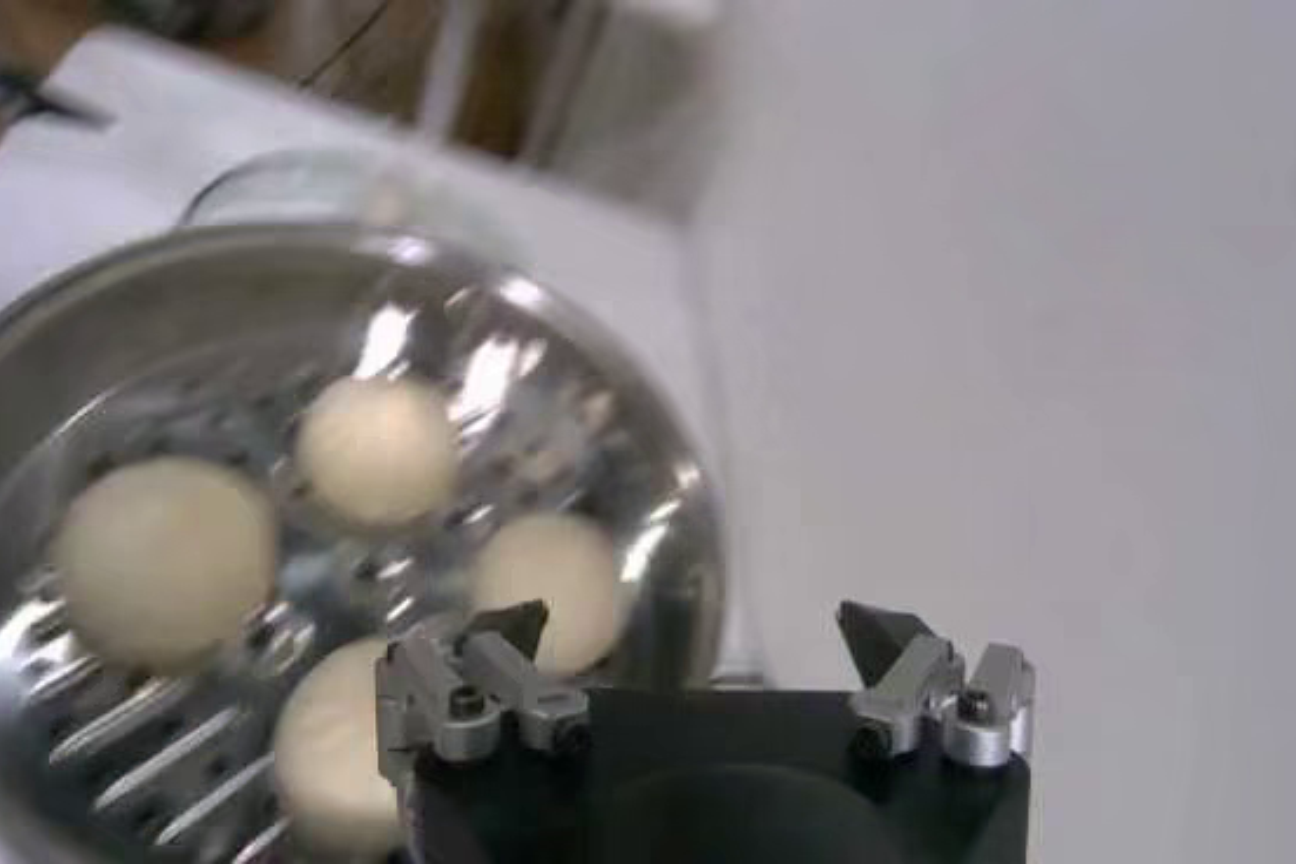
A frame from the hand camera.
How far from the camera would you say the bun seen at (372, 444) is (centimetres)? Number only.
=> 34.7
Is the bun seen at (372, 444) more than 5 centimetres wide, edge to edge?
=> yes
